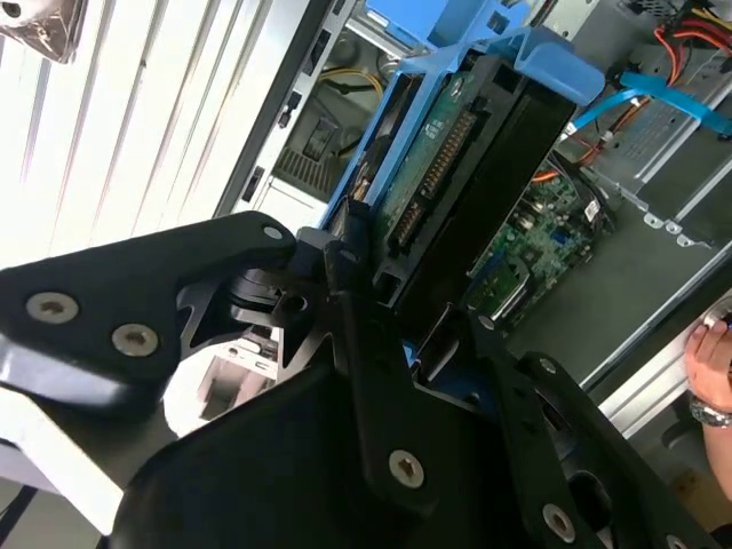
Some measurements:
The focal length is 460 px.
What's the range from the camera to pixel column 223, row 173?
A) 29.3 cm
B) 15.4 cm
A
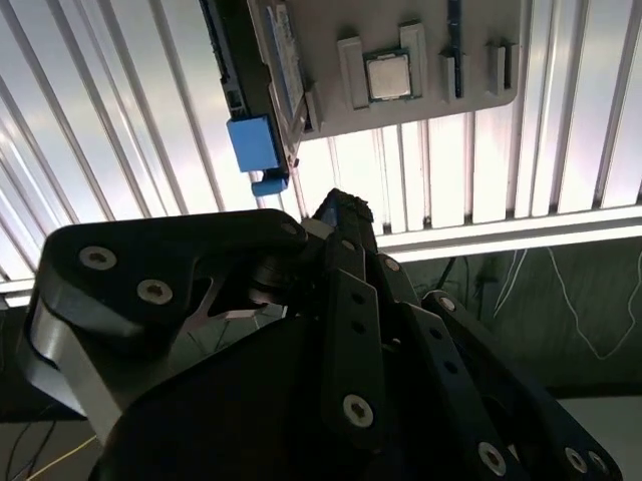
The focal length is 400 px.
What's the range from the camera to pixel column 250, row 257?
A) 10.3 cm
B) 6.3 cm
A
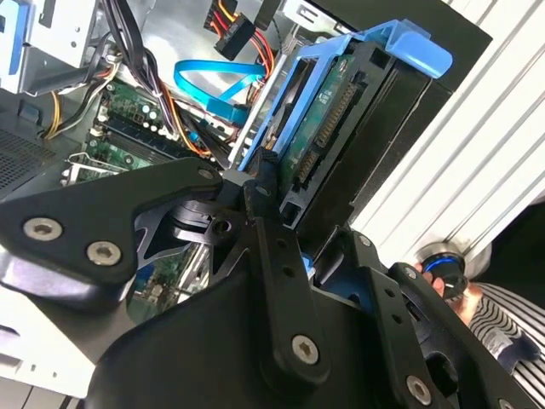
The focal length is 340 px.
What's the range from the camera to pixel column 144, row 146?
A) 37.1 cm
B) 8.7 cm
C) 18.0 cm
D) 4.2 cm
A
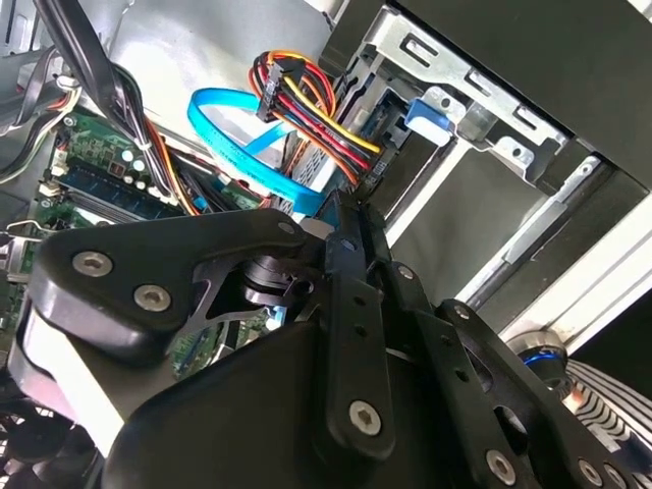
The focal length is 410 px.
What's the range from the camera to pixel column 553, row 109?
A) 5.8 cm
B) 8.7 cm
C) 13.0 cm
C
